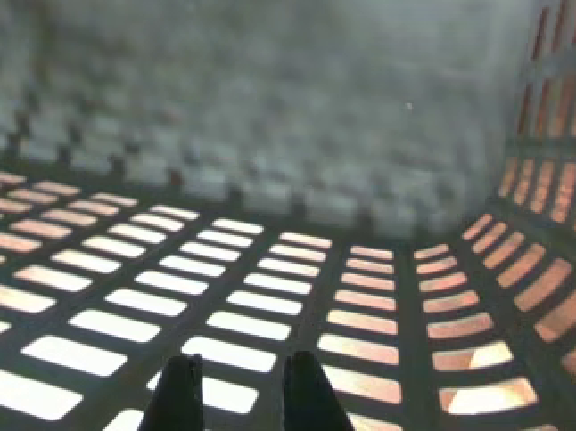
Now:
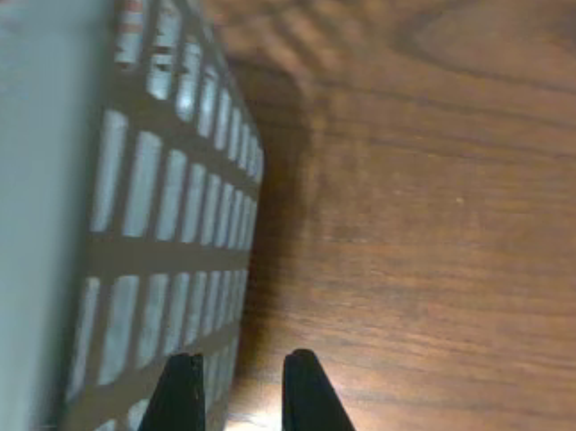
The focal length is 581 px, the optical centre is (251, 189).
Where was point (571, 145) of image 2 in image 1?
out of view
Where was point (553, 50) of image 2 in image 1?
out of view
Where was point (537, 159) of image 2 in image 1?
out of view
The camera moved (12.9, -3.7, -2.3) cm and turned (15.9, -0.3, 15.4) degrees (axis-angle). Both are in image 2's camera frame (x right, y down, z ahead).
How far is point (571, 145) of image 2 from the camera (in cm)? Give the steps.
Match in image 1: out of view, so can't triangulate
Estimated depth: about 31.5 cm
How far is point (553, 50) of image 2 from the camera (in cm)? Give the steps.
Match in image 1: out of view, so can't triangulate
Estimated depth: about 32.4 cm
